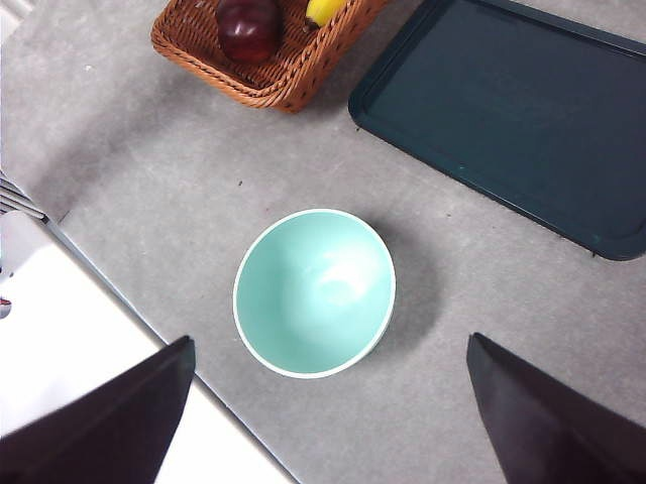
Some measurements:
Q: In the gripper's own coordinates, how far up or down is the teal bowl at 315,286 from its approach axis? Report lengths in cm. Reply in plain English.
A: The up/down offset of the teal bowl at 315,286 from the tool axis, in the gripper frame, is 9.5 cm down.
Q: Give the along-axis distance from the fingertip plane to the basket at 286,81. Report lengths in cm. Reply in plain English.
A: Moving straight along its axis, the tool tip reaches the level of the basket at 286,81 after 29.3 cm.
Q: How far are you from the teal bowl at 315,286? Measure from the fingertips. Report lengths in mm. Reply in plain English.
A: The distance separating the teal bowl at 315,286 from the fingertips is 243 mm.
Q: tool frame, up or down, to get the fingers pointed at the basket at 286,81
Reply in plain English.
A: For pointing at the basket at 286,81, the required vertical shift in the gripper's own frame is up.
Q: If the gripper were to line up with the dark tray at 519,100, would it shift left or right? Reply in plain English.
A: Relative to the end effector, the dark tray at 519,100 falls on the right.
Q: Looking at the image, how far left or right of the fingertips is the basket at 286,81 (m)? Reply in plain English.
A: The horizontal offset in the image from the tool tip to the basket at 286,81 is 0.037 m left.
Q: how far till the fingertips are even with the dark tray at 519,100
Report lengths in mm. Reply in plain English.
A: In the pointing direction, the distance still to close between the jaws and the dark tray at 519,100 is 281 mm.
